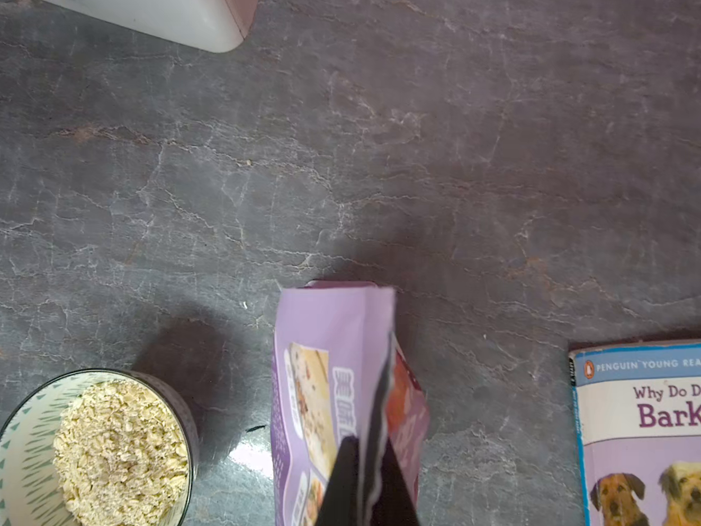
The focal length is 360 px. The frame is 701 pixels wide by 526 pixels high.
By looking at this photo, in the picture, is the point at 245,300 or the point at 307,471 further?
the point at 245,300

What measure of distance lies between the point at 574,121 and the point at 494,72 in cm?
7.4

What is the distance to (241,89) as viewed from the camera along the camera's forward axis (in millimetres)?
282

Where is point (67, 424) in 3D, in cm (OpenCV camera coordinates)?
(-18.5, 9.8, 24.2)

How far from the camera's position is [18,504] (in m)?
0.223

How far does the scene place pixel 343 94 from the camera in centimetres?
28.1

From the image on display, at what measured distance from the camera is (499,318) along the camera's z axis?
27.5 cm

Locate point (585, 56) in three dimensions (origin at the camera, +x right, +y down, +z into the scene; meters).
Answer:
(0.192, -0.156, 0.279)

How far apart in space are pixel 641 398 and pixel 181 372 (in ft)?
1.137

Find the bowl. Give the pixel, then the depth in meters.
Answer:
(19, 470), 0.226 meters

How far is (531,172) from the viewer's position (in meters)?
0.277

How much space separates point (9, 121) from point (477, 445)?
1.412 feet

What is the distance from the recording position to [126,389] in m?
0.241

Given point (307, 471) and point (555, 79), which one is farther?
point (555, 79)

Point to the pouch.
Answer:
(326, 337)

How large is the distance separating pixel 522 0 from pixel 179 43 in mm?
279

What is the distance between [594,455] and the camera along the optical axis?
0.265m

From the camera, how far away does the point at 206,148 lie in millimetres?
281

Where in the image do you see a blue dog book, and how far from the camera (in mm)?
[690, 436], 258 mm
